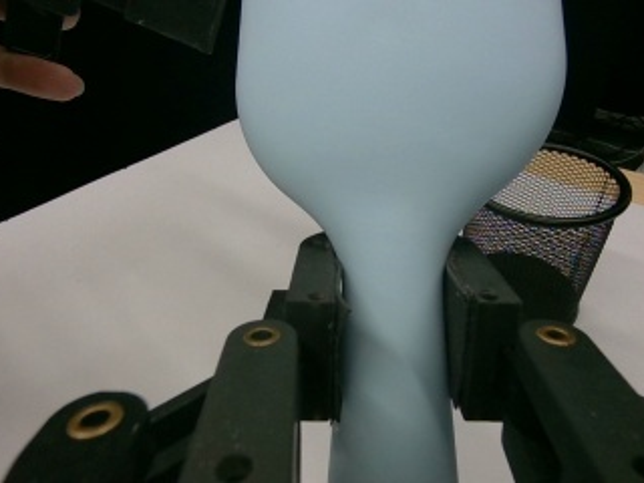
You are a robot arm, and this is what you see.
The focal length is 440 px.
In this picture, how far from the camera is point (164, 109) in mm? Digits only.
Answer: 932
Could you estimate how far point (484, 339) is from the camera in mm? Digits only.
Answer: 70
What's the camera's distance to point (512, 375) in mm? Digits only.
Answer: 69
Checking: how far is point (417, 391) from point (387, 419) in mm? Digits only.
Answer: 7
